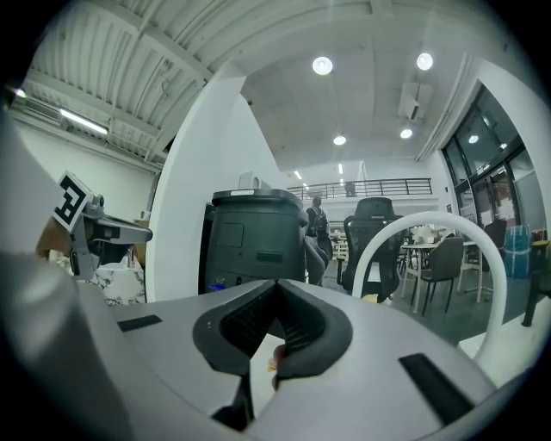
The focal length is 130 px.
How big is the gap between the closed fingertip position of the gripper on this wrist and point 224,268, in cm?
62.8

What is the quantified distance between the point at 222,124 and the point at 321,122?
200.73 inches

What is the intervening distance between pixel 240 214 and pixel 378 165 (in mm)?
6512

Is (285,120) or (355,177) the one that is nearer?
(285,120)

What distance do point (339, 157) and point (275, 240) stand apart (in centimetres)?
636.6

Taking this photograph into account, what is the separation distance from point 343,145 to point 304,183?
107.67 inches

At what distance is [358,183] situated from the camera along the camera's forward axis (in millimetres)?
5260

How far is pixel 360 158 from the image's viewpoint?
5.081m

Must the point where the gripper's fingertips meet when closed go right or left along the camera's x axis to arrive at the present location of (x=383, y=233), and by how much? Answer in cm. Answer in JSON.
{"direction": "right", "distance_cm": 15.8}

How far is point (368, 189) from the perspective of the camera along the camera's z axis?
485.7cm

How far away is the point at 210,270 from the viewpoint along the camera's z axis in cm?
65.8

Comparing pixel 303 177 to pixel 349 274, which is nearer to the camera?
pixel 349 274

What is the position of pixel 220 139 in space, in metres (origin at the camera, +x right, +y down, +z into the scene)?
(-0.374, -0.523, 0.765)

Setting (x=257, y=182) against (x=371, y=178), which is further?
(x=371, y=178)

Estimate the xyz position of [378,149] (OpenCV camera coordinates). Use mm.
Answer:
(4380, -2886, 4380)

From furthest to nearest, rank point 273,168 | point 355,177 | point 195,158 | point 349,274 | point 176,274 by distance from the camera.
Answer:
point 355,177, point 273,168, point 349,274, point 195,158, point 176,274

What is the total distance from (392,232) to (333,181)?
6.638m

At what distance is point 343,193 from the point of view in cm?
553.3

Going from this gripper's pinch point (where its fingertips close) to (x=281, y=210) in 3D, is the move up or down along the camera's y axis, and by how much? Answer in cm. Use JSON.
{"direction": "up", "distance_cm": 8.3}

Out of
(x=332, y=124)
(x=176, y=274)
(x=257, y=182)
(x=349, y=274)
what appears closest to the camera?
(x=176, y=274)

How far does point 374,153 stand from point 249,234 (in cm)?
663.4

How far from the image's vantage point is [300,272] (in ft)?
2.033

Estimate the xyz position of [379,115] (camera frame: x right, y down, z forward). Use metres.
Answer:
(3.659, -3.587, 3.196)

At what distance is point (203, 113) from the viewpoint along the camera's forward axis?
61.9 centimetres

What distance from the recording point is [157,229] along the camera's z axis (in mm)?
455

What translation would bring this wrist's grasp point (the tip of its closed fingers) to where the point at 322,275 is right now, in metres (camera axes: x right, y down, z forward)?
(0.241, 0.245, 0.502)

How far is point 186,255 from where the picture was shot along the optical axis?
57.5cm
